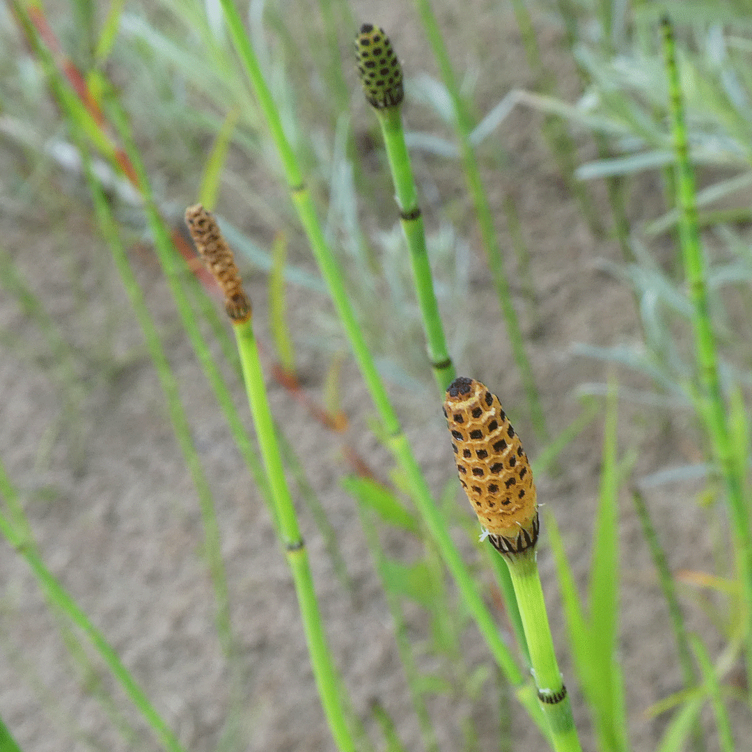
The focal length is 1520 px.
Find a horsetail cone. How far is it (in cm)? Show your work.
Location: (492, 467)
Opposite edges: (461, 376), (521, 551)
Apparent span = sqrt((521 - 461)**2 + (551 - 376)**2) = 185 px
Real span ~ 2.0 cm
Depth = focal length * real span / apparent span = 1520 * 2.0 / 185 = 16.4 cm
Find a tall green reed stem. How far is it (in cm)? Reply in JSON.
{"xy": [719, 412], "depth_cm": 29.1}
